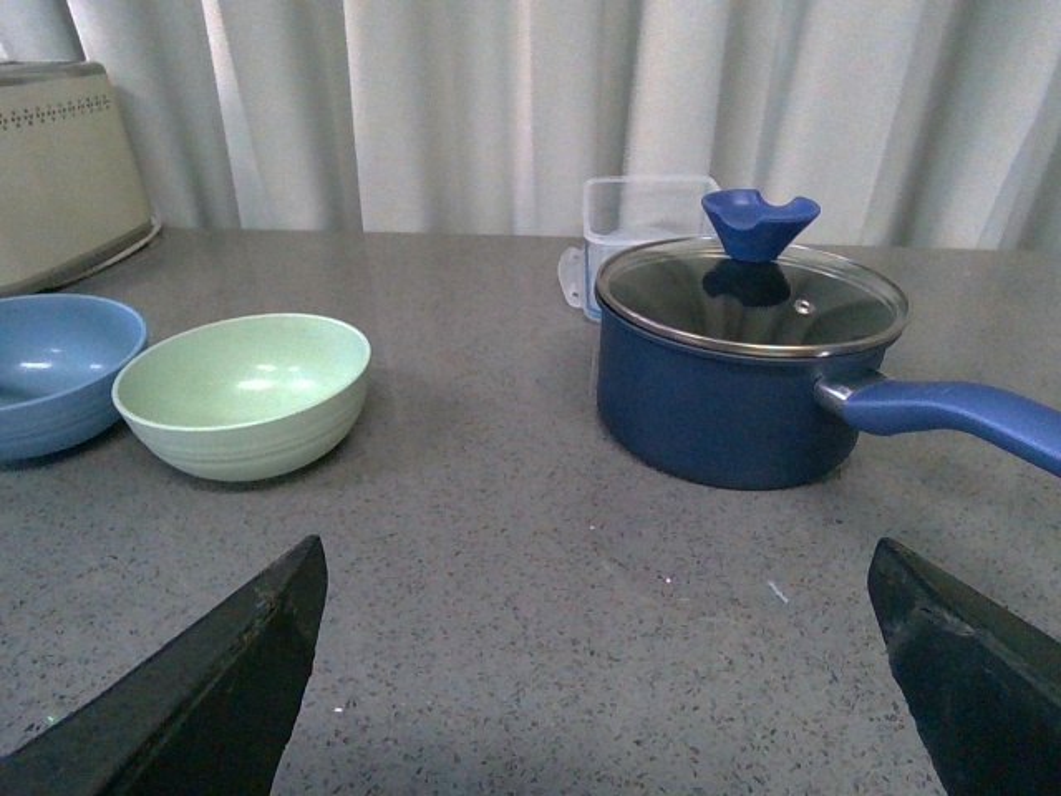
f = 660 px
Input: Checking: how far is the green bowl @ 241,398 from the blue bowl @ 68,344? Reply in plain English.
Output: Taking depth into account, the green bowl @ 241,398 and the blue bowl @ 68,344 are 5.7 inches apart.
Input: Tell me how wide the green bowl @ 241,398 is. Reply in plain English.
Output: The green bowl @ 241,398 has a width of 4.6 inches.
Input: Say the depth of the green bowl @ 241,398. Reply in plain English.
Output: In this image, the depth of the green bowl @ 241,398 is roughly 16.6 inches.
